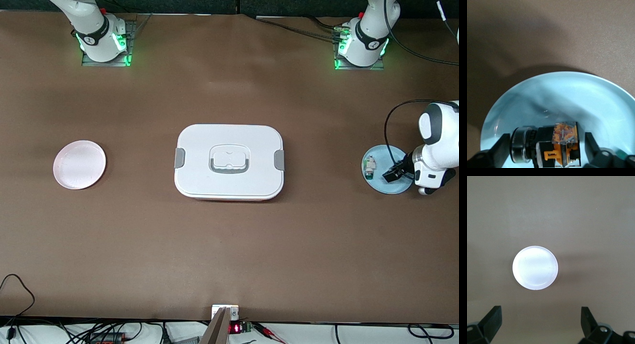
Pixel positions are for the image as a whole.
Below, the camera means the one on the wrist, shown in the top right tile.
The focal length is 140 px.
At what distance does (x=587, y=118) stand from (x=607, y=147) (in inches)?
1.81

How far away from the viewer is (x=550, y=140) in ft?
0.403

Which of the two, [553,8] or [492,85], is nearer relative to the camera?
[553,8]

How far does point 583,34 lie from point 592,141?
0.335 feet

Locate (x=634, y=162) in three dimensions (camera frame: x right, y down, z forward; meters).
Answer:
(0.058, 0.055, 0.090)

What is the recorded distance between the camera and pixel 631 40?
12.6 cm

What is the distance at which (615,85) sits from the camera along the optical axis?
12.5cm

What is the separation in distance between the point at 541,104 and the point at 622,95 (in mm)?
83

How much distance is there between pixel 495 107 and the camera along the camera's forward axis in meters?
0.140

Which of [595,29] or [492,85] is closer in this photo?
[595,29]

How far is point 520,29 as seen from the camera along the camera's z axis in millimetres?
133

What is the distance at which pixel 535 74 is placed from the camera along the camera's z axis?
0.144 meters

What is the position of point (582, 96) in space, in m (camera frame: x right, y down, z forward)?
(0.033, 0.013, 0.142)

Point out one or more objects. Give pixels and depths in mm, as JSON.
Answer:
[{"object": "light blue plate", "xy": [566, 94], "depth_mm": 143}, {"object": "orange switch", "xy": [561, 143], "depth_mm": 118}]

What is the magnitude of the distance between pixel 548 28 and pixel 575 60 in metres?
0.040

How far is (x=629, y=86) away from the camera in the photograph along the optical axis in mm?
137

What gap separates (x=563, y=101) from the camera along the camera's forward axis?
0.146 meters

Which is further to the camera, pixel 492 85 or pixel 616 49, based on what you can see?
pixel 492 85
